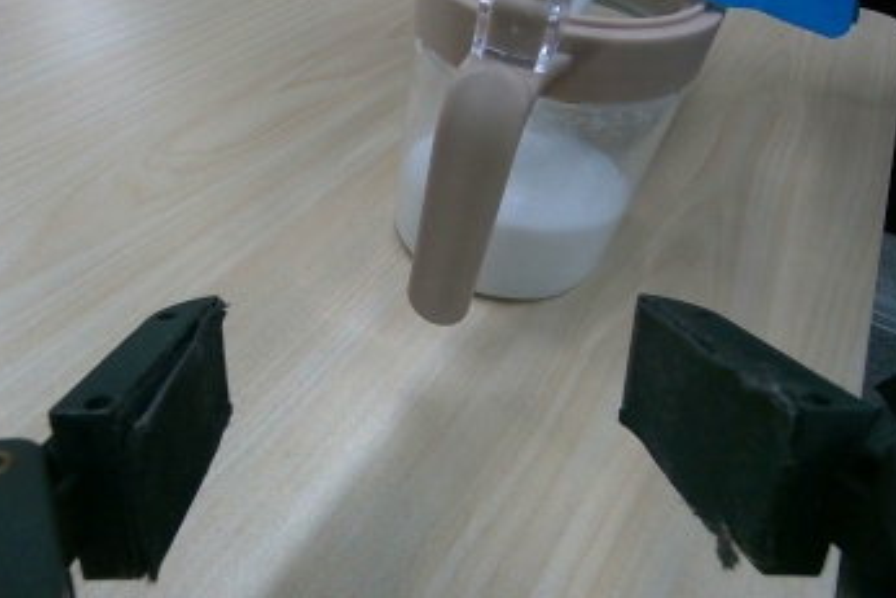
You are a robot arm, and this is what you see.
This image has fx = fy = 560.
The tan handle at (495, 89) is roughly 2 centimetres across.
